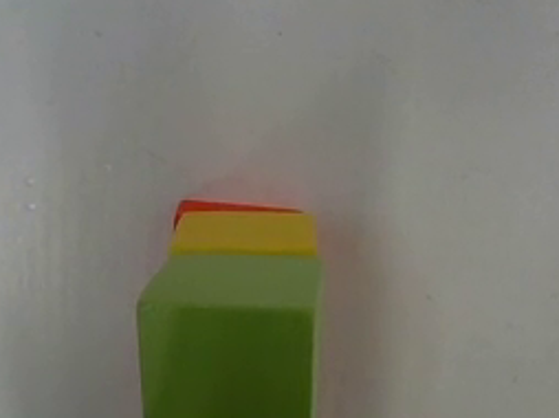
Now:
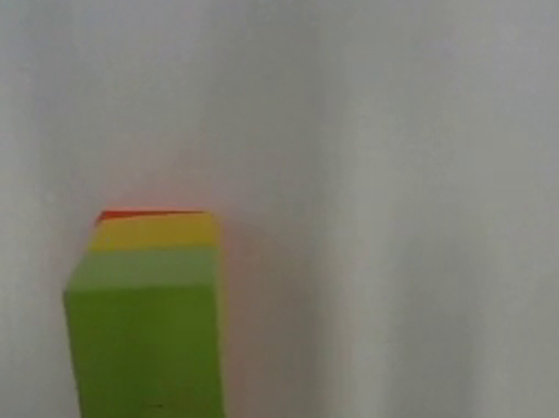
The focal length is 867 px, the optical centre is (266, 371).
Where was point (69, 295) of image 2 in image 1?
[144, 307]
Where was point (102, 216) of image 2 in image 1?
[182, 207]
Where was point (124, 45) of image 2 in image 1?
[224, 14]
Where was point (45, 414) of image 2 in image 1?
[95, 416]
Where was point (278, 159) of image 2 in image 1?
[383, 157]
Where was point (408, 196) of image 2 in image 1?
[523, 211]
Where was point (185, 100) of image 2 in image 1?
[287, 82]
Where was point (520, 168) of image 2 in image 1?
out of view
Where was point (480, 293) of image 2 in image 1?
out of view
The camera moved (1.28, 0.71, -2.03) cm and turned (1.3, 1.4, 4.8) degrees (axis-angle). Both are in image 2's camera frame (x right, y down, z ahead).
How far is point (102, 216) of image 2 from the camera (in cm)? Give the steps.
Match in image 1: (182, 207)
Lens distortion: small
With the camera's turn undone = (182, 207) rotated by (-1.3, -1.4, -4.8) degrees = (148, 235)
Shift in x = 148 − 102 = 46 px
Pixels from centre = 148 − 266 = -118 px
Depth = (focal length × move right − pixels from centre × move ahead) / shift = (867 × 1.28 − (-118) × (-2.03)) / 46 = (1109.76 − 239.54) / 46 = 870.22 / 46 = 18.9 cm
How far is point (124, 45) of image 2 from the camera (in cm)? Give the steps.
Match in image 1: (224, 14)
Lens distortion: small
With the camera's turn undone = (224, 14) rotated by (-1.3, -1.4, -4.8) degrees = (175, 42)
Shift in x = 175 − 124 = 51 px
Pixels from centre = 175 − 266 = -91 px
Depth = (focal length × move right − pixels from centre × move ahead) / shift = (867 × 1.28 − (-91) × (-2.03)) / 51 = (1109.76 − 184.73) / 51 = 925.03 / 51 = 18.1 cm
